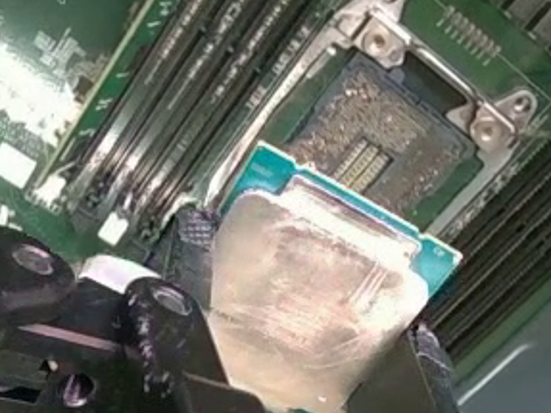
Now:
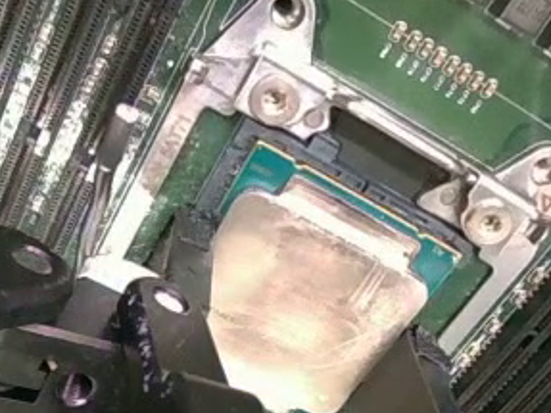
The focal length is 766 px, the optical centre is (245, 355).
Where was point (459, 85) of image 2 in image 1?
[479, 48]
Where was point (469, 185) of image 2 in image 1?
[477, 107]
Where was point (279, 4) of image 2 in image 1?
out of view
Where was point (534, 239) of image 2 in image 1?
[511, 146]
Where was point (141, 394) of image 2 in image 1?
on the gripper
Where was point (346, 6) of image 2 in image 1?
out of view
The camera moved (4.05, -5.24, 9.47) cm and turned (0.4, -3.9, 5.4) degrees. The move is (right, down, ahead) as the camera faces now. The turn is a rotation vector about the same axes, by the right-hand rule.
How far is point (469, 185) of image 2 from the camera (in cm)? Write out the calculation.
In image 1: (477, 107)
Lens distortion: small
With the camera's turn undone = (477, 107) rotated by (-0.4, 3.9, -5.4) degrees = (510, 84)
Shift in y = 84 - 185 = -101 px
Pixels from centre = 84 - 355 = -271 px
Depth = (focal length * move down - pixels from centre * move ahead) / shift = (766 * (-5.24) - (-271) * 9.47) / (-101) = (-4013.84 - (-2566.37)) / (-101) = -1447.47 / (-101) = 14.3 cm
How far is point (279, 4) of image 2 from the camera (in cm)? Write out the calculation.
In image 1: out of view, so can't triangulate
Estimated depth: about 12.7 cm
